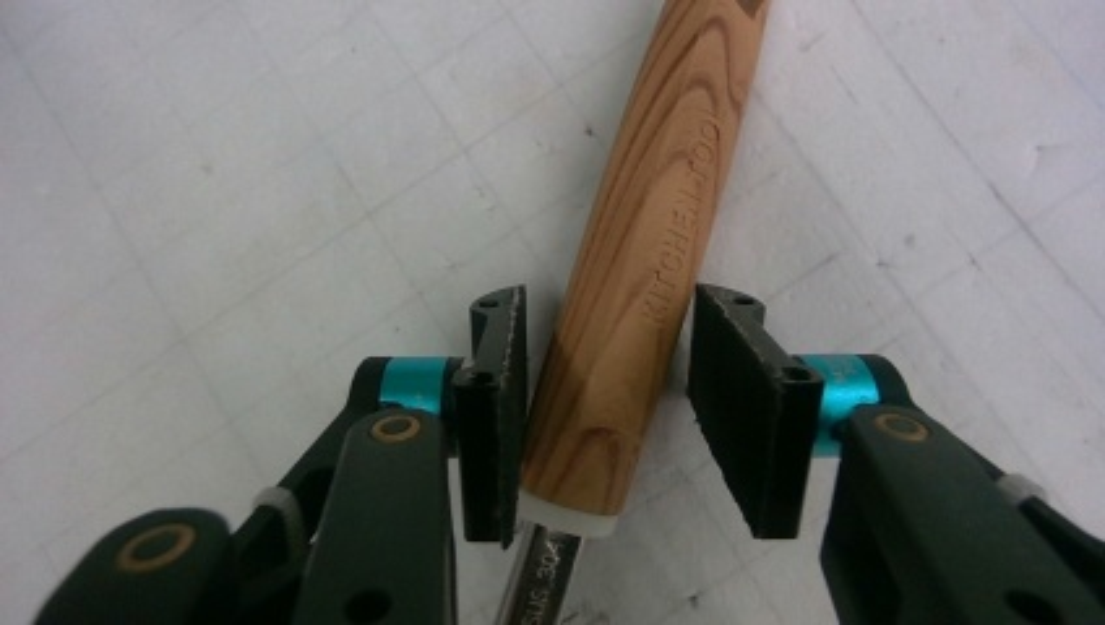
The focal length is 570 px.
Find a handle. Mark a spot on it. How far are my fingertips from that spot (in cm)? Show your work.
Where the fingertips would meet: pixel (596, 344), depth ≈ 11.2 cm
Handle: pixel (652, 235), depth ≈ 8.9 cm
Forward = object depth - fingertip depth = 8.9 - 11.2 = -2.3 cm
Right of the fingertips ≈ 0.7 cm
Down from the fingertips ≈ -1.9 cm
Distance = √(forward² + right² + down²) = √((-2.3)² + 0.7² + (-1.9)²) = 3.1 cm
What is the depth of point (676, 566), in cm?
10.3
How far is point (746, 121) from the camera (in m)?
0.108
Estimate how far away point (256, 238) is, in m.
0.114
